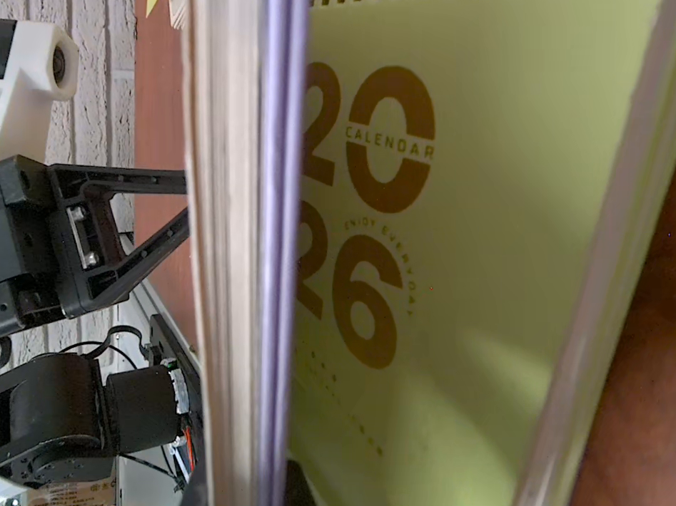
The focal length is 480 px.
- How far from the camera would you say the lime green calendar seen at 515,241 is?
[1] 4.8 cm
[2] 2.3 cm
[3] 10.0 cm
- 3
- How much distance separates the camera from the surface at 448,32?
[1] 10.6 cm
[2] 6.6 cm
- 1
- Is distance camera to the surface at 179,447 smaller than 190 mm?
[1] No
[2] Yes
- 1
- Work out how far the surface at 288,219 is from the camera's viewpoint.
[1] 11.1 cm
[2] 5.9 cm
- 2
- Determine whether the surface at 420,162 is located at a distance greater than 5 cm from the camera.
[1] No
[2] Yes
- 2
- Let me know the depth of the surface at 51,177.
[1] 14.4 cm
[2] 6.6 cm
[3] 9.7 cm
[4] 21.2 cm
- 4
